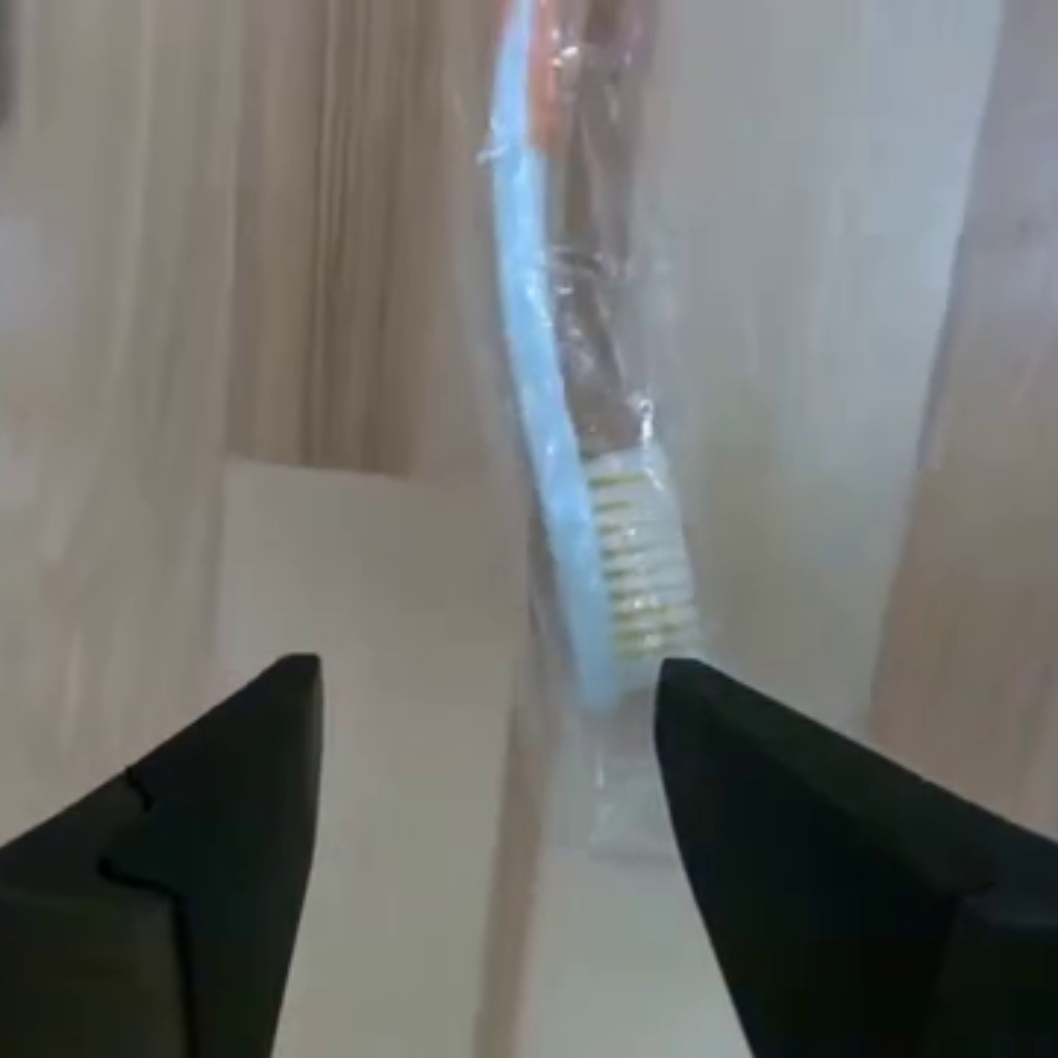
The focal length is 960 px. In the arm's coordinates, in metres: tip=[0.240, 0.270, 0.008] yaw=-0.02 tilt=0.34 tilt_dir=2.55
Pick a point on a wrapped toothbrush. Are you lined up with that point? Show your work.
Wrapped toothbrush: at (592, 442)
Where the gripper would land: (520, 647)
Gap right in the picture ≈ 0.008 m
Gap up in the picture ≈ 0.028 m
Picture right, in the arm's axes = (cos(yaw), sin(yaw)) = (cos(-0.02), sin(-0.02)) = (1.000, -0.020)
Picture up, in the arm's axes = (-sin(yaw), cos(yaw)) = (0.020, 1.000)
Move = gap right × picture right + gap up × picture up = 0.008 × (1.000, -0.020) + 0.028 × (0.020, 1.000) = (0.009, 0.028) m
Target = tip + move = (0.240, 0.270) + (0.009, 0.028) = (0.249, 0.298) m
Distance to move = √(0.009² + 0.028²) = 0.029 m
Lined up (within 0.02 m)? 0.029 ≥ 0.02, so no
